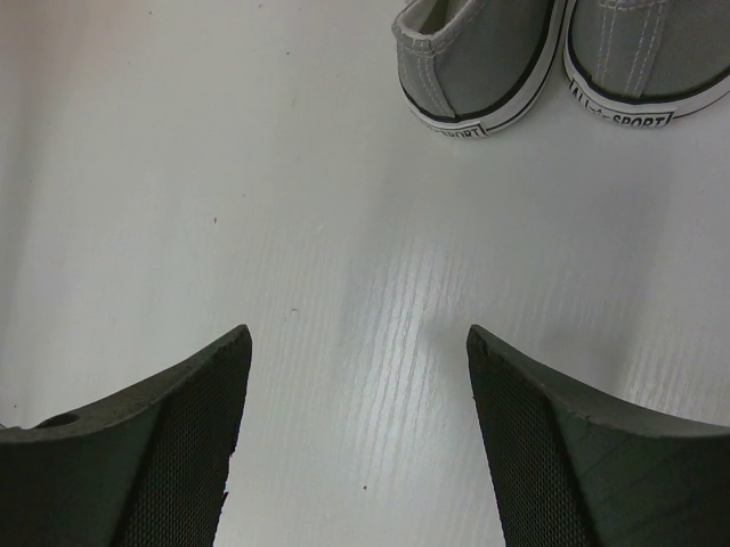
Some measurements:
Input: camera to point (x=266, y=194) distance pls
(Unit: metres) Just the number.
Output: 0.261
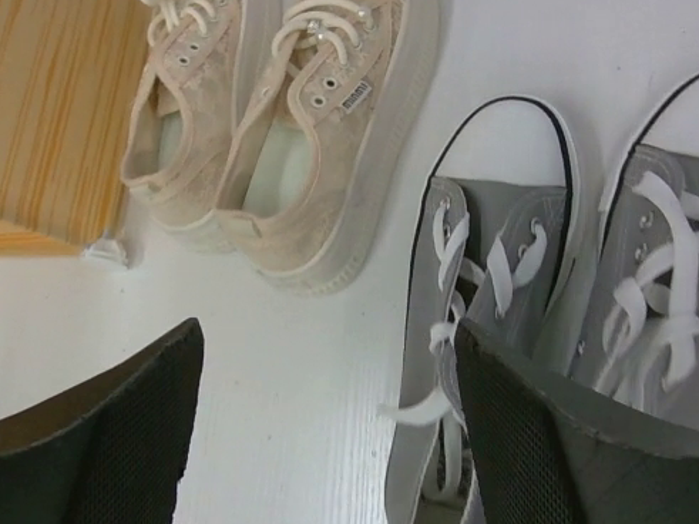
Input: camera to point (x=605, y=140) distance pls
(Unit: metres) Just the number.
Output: 0.315
